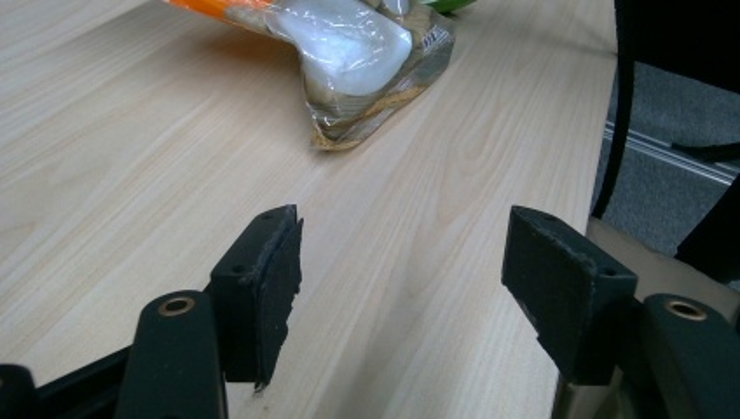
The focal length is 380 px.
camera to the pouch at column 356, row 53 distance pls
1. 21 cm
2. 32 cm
1
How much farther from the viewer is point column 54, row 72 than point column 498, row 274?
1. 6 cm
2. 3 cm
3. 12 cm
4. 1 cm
1
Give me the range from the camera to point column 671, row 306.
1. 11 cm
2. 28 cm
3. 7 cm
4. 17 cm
3
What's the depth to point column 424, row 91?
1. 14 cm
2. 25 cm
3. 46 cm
2
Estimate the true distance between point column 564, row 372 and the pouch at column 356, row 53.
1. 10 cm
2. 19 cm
2
